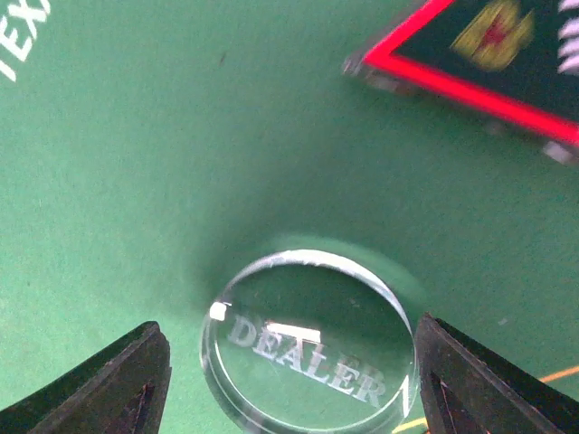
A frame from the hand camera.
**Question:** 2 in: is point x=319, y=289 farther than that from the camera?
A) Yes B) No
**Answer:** A)

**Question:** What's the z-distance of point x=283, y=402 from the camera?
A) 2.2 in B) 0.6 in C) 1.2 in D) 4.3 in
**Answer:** D)

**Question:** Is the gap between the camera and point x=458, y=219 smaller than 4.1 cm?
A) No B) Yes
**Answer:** A)

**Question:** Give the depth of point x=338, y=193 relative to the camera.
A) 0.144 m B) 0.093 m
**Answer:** B)

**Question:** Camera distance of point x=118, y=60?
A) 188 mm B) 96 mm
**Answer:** B)

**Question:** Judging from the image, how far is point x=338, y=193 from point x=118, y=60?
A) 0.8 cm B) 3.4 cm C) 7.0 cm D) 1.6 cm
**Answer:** C)

